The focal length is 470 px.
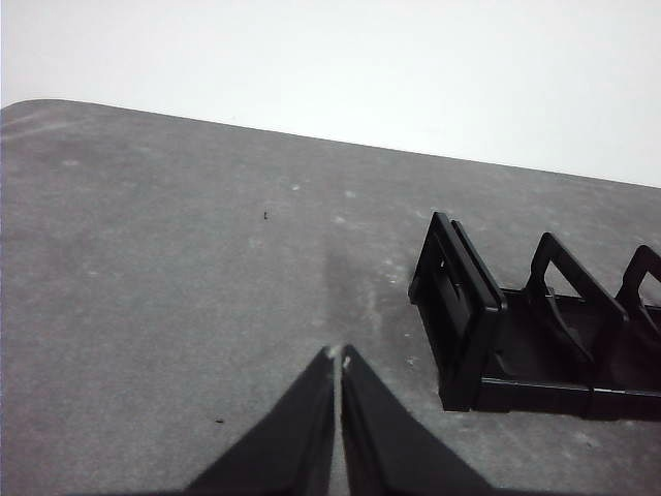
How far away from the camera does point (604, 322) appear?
0.931 ft

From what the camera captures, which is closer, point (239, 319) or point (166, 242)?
point (239, 319)

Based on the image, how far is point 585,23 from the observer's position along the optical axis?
2.105ft

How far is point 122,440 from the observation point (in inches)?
9.25

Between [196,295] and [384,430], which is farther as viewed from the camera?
[196,295]

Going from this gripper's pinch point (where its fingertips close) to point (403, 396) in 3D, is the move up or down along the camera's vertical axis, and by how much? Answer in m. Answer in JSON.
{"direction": "down", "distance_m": 0.062}

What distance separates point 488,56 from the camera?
66.1 cm

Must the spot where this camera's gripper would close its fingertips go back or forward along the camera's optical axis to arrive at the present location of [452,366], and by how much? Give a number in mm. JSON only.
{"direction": "forward", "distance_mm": 161}

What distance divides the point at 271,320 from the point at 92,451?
13.4 cm

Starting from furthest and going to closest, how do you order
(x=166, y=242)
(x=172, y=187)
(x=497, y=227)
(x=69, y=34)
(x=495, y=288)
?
1. (x=69, y=34)
2. (x=497, y=227)
3. (x=172, y=187)
4. (x=166, y=242)
5. (x=495, y=288)

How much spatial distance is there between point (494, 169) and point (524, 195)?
96 millimetres

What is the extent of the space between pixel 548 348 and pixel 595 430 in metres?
0.066

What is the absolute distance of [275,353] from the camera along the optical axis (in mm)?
305

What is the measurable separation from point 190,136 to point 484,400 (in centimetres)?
50.9

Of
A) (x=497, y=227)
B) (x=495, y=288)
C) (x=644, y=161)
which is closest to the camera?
(x=495, y=288)

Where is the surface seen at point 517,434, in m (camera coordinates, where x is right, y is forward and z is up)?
(0.107, 0.281, -0.111)

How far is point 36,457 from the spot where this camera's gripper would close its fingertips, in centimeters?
18.6

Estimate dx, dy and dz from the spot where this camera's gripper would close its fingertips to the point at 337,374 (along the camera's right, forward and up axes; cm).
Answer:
(-0.2, 11.8, -3.5)

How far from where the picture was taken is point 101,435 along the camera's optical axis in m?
0.236

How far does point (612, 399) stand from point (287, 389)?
204 millimetres

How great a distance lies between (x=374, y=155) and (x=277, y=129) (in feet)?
0.502

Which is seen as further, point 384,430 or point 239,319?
point 239,319

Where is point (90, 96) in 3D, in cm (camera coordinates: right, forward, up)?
(-35.8, 68.1, 22.0)

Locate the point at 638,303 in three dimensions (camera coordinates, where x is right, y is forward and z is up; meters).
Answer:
(0.240, 0.377, -0.044)

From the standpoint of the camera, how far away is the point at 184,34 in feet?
2.112

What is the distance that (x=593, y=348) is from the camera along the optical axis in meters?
0.297

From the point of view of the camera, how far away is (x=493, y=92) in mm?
686
